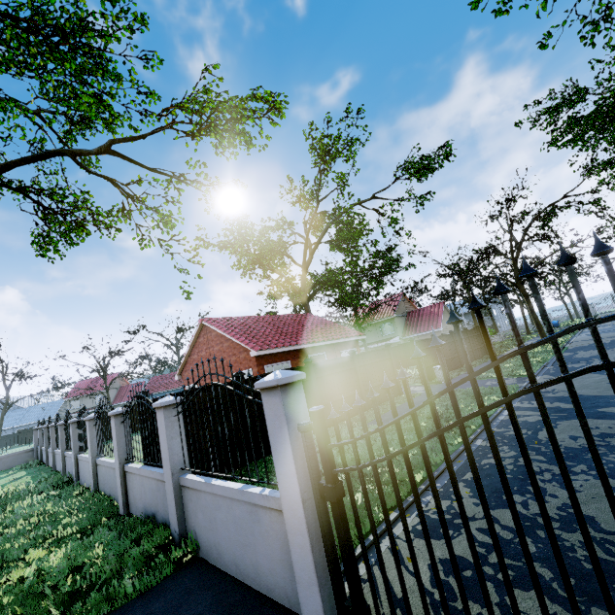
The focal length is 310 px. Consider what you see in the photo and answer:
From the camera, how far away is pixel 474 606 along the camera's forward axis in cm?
294

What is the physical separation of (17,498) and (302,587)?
14.1 metres

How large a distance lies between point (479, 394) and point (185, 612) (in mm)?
4455

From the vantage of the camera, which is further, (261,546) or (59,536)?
(59,536)

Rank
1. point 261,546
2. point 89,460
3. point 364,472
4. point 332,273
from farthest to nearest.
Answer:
point 332,273 → point 89,460 → point 364,472 → point 261,546

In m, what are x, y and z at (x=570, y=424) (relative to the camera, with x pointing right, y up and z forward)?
(5.96, -2.65, 7.04)

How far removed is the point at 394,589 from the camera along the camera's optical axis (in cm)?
338

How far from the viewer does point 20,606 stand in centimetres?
453

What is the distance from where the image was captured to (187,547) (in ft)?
16.1

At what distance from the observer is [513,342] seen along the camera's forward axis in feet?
109

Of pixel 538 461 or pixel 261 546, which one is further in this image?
pixel 538 461

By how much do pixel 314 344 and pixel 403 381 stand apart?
17.9 meters

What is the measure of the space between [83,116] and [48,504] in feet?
117

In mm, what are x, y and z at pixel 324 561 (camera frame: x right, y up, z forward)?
(177, -2557, 3121)

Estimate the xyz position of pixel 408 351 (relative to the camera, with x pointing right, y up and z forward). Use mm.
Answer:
(9998, -4371, 30733)

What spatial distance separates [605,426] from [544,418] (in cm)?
695

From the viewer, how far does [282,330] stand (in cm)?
2145

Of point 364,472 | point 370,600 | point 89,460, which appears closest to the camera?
point 370,600

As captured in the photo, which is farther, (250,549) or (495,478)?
(495,478)

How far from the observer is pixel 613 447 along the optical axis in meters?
5.48

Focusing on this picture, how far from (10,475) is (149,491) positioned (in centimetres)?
1816

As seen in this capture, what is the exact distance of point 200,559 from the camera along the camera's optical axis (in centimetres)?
491

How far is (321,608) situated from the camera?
2970mm
